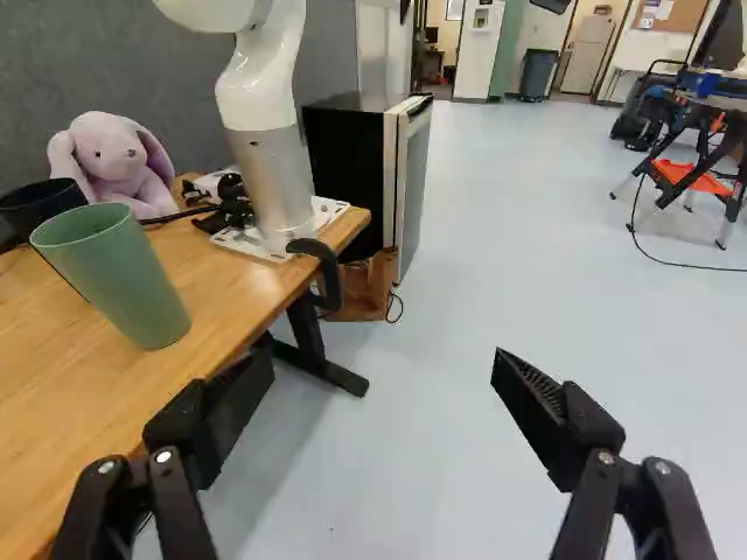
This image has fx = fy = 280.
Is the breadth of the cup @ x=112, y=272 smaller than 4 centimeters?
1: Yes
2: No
2
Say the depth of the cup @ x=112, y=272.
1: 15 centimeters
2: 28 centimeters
2
